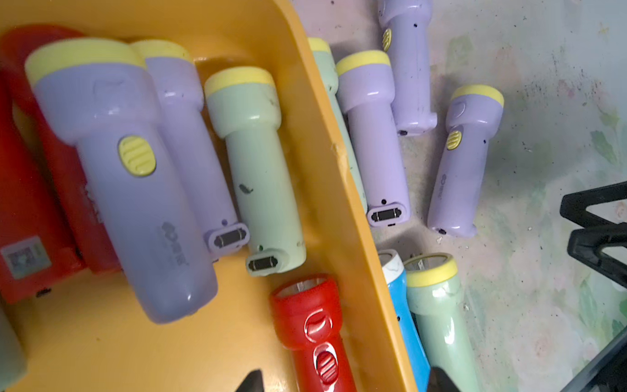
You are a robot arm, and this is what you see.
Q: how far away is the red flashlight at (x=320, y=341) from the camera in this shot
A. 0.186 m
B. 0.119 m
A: A
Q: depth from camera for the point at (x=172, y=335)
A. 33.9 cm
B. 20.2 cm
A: B
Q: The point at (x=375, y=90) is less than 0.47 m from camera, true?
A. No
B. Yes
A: B
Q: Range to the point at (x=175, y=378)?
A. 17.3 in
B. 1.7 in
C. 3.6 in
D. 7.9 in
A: D
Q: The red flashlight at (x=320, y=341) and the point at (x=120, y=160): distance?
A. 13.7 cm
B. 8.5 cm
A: A
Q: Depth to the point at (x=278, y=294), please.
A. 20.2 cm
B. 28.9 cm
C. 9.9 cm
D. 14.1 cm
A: A
